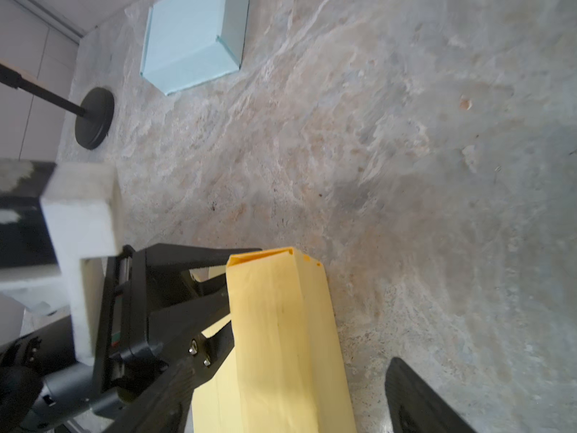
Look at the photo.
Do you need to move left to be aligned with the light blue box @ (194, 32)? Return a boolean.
true
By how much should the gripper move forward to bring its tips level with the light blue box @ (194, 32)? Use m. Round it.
Approximately 0.31 m.
